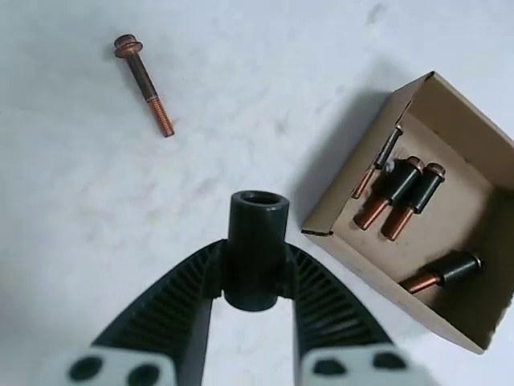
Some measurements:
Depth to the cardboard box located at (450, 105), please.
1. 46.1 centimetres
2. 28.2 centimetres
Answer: 2. 28.2 centimetres
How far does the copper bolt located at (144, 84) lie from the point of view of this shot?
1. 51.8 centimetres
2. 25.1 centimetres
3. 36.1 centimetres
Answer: 2. 25.1 centimetres
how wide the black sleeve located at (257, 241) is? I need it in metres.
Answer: 0.023 metres
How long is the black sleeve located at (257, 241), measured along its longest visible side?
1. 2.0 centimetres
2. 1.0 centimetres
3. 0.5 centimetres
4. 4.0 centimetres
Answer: 4. 4.0 centimetres
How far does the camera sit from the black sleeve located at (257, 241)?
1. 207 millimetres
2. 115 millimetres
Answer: 2. 115 millimetres
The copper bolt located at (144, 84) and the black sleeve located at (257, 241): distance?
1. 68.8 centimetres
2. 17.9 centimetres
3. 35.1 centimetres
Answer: 2. 17.9 centimetres
